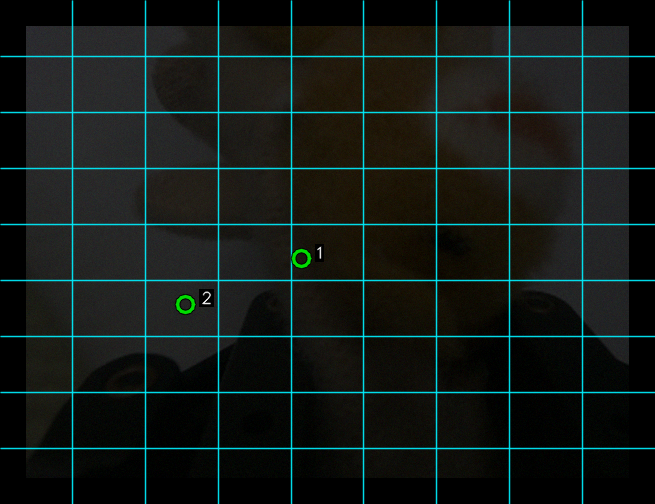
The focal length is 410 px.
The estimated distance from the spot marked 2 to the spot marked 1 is 16.9 centimeters.
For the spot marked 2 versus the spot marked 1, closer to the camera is the spot marked 1.
